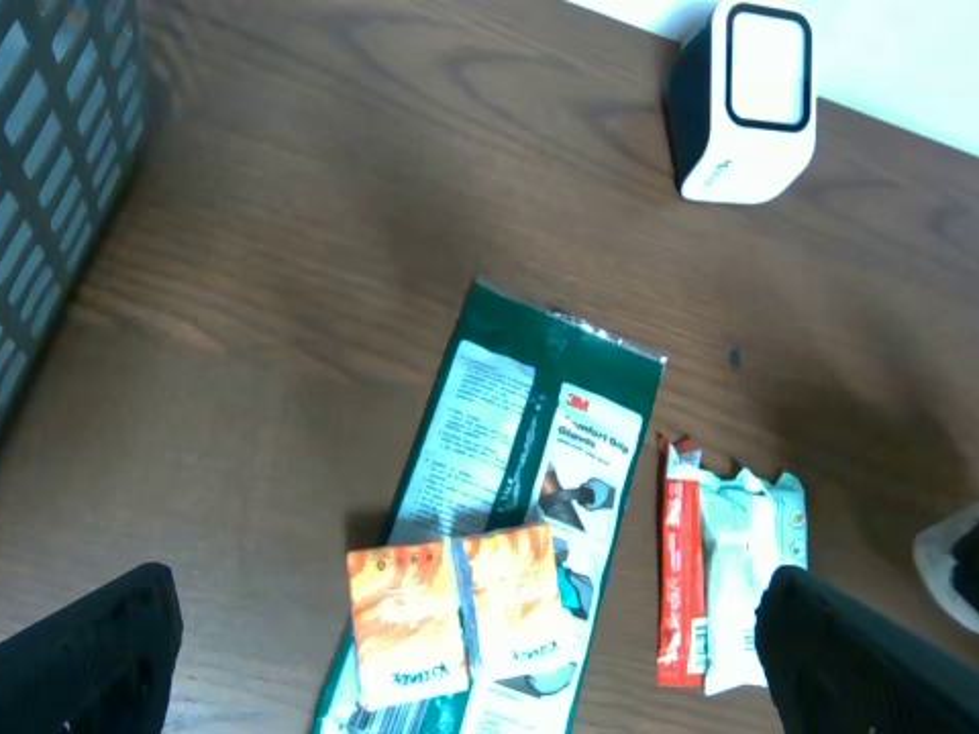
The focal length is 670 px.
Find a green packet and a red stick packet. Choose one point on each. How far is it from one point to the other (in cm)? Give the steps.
Green packet: at (533, 427), depth ≈ 41.0 cm
Red stick packet: at (684, 622), depth ≈ 39.7 cm
Difference across the image ≈ 14.7 cm
Depth difference = 41.0 - 39.7 = 1.3 cm
Distance = √(difference across the image² + depth difference²) = √(14.7² + 1.3²) = 14.8 cm
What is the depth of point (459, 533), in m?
0.379
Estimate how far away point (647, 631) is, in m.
0.402
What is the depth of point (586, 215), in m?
0.476
